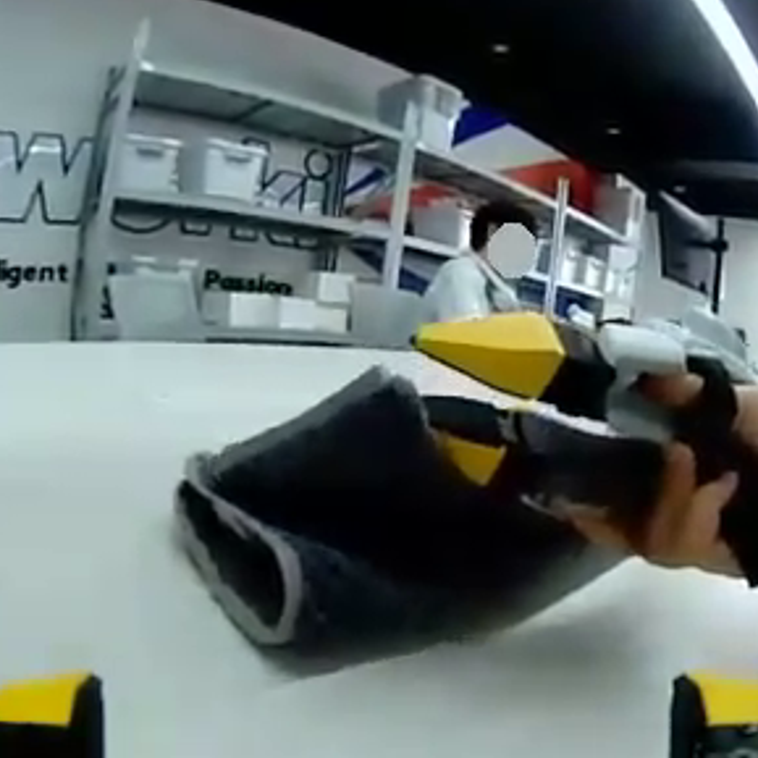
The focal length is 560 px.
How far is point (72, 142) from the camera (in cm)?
198.7
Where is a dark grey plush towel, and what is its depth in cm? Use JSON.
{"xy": [331, 531], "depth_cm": 22.2}
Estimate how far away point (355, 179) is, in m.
3.144
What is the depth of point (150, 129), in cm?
225.1
